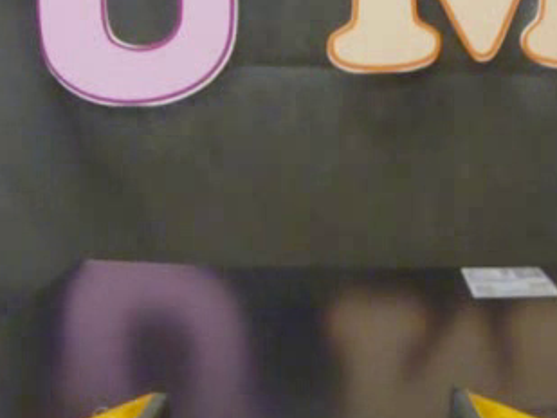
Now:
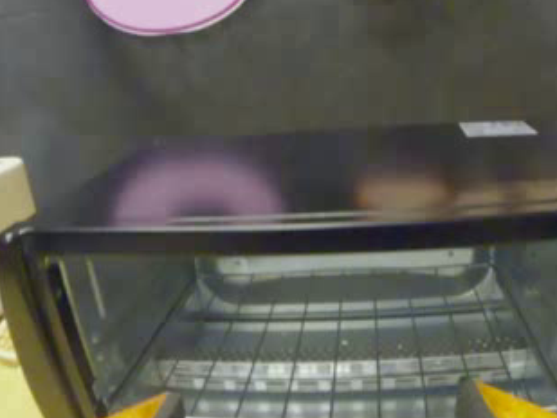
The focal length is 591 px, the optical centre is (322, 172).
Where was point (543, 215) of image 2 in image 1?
out of view
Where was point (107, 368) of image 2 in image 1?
out of view
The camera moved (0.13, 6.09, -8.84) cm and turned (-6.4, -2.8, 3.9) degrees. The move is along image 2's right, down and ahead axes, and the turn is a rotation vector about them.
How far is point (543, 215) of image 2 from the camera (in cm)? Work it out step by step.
Same point in image 1: out of view, so can't triangulate
Estimated depth ≈ 22.0 cm
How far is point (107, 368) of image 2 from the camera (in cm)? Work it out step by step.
Same point in image 1: out of view, so can't triangulate
Estimated depth ≈ 28.1 cm
